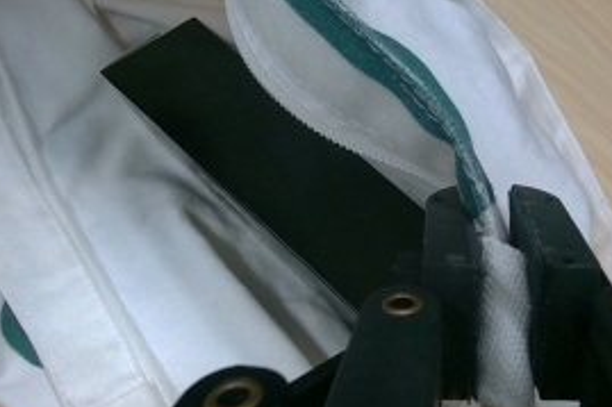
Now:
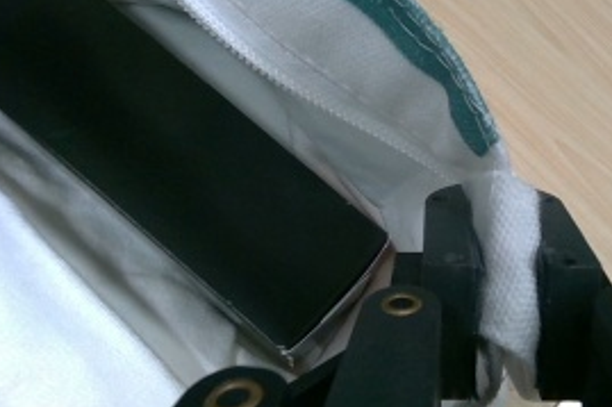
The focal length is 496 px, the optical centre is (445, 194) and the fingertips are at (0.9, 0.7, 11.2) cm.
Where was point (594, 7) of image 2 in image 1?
out of view
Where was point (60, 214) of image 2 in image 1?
[235, 250]
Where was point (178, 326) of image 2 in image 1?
[323, 342]
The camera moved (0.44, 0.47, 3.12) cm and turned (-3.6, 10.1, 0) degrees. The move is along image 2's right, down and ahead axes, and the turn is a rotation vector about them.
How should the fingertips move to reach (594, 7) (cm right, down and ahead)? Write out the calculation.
Same point in image 1: out of view, so can't triangulate
Depth ≈ 32.5 cm
Right of the camera = (x - centre x) * depth / focal length = (594 - 445) * 32.5 / 496 = 9.8 cm
Down from the camera = (y - centre y) * depth / focal length = (7 - 194) * 32.5 / 496 = -12.3 cm
Offset = (right, down, depth) - fingertips = (9.8, -12.3, 32.5) - (0.9, 0.7, 11.2) = (8.9, -13.0, 21.3) cm
Between the fingers? no
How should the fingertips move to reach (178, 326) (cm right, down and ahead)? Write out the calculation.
Same point in image 1: (323, 342)
Lens distortion: small
With the camera's turn undone = (323, 342) rotated by (3.6, -10.1, 0) degrees = (228, 317)
Shift in x = 228 - 178 = 50 px
Pixels from centre = 228 - 445 = -217 px
Depth = (focal length * move right - pixels from centre * move ahead) / shift = (496 * 0.44 - (-217) * 3.12) / 50 = (218.24 - (-677.04)) / 50 = 895.28 / 50 = 17.9 cm
Right of the camera = (x - centre x) * depth / focal length = (178 - 445) * 17.9 / 496 = -9.6 cm
Down from the camera = (y - centre y) * depth / focal length = (326 - 194) * 17.9 / 496 = 4.8 cm
Offset = (right, down, depth) - fingertips = (-9.6, 4.8, 17.9) - (0.9, 0.7, 11.2) = (-10.5, 4.1, 6.7) cm
Between the fingers? no
